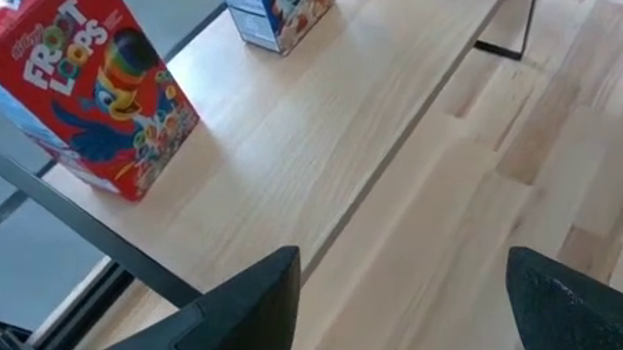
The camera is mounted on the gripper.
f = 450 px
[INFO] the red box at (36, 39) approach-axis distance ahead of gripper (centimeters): 11
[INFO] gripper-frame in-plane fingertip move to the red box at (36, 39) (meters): 0.16 to the left, 0.05 up
